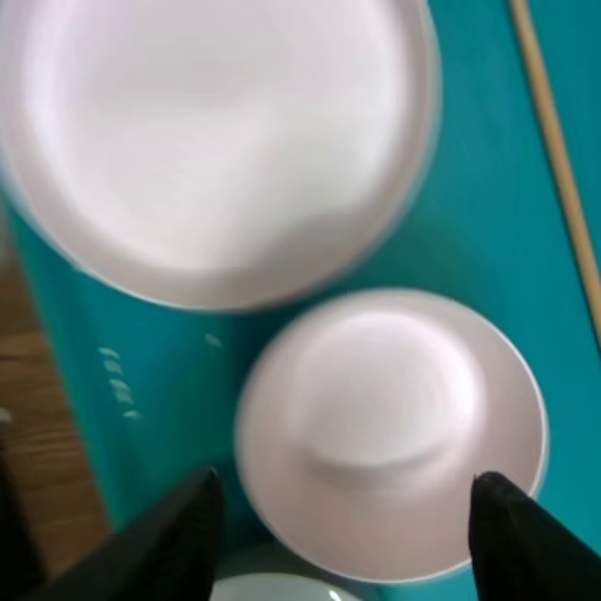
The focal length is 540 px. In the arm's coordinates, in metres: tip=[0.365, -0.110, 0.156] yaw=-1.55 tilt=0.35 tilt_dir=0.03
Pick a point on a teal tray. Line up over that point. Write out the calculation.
Teal tray: pixel (152, 359)
Going straight down, the gripper lands at: (348, 342)
Gap right in the image ≈ -0.091 m
Gap up in the image ≈ -0.011 m
Image right, in the arm's axes = (cos(yaw), sin(yaw)) = (cos(-1.55), sin(-1.55)) = (0.021, -1.000)
Image up, in the arm's axes = (-sin(yaw), cos(yaw)) = (1.000, 0.021)
Move = gap right × image right + gap up × image up = -0.091 × (0.021, -1.000) + (-0.011) × (1.000, 0.021) = (-0.013, 0.091) m
New position = tip + move = (0.365, -0.110) + (-0.013, 0.091) = (0.352, -0.019) m
Length of the move = √((-0.013)² + 0.091²) = 0.092 m
Lined up already (within 0.02 m)? 0.092 ≥ 0.02, so no
